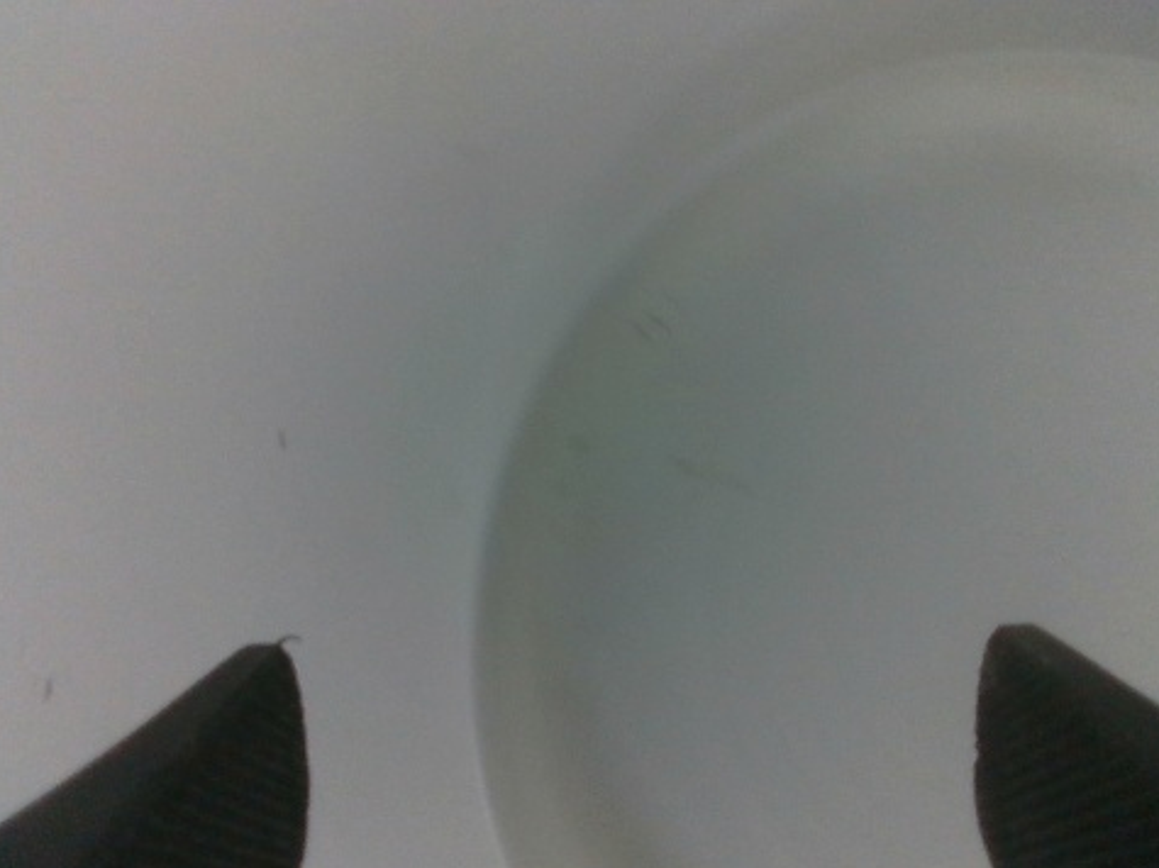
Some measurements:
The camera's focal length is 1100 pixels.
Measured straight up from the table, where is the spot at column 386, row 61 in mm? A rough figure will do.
0 mm
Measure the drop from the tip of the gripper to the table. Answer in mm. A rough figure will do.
83 mm
